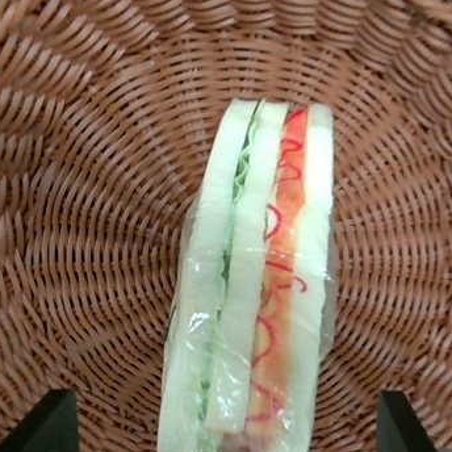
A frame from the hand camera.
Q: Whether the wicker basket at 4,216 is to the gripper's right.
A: No
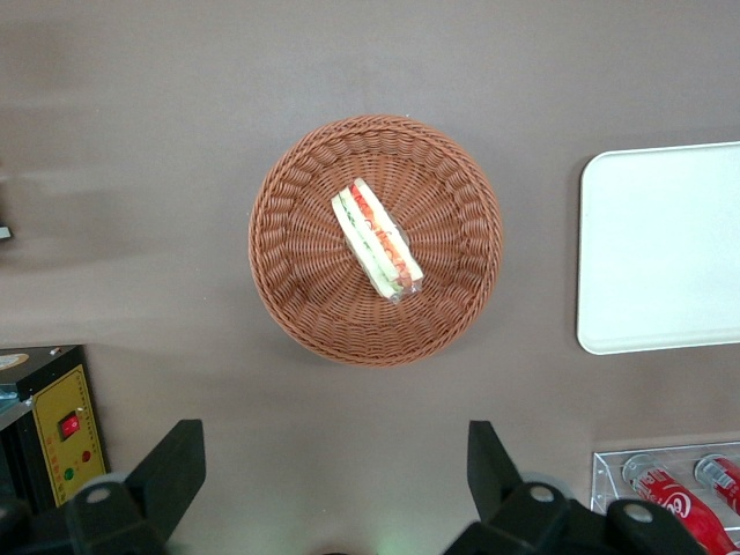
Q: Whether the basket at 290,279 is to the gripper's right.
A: No
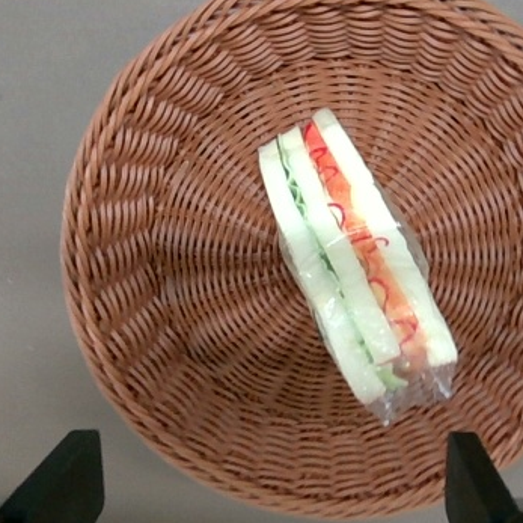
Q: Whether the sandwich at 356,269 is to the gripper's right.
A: Yes
